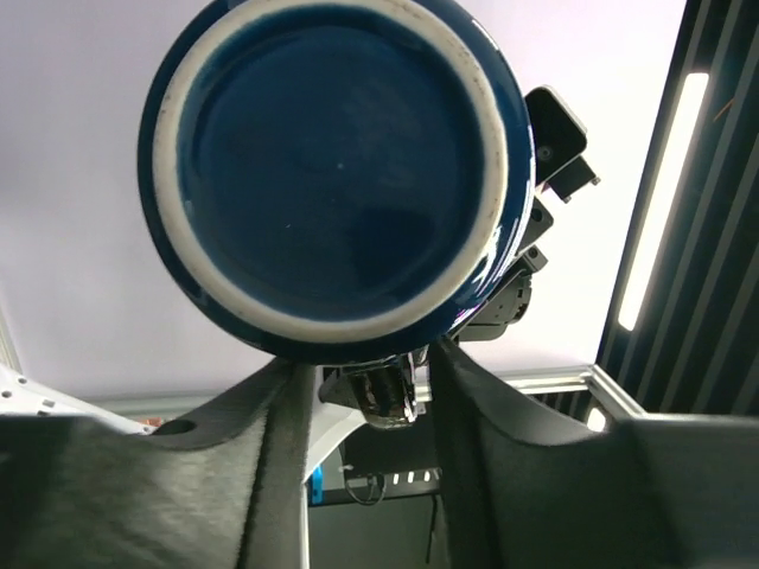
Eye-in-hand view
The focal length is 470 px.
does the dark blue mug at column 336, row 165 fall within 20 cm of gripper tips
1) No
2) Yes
2
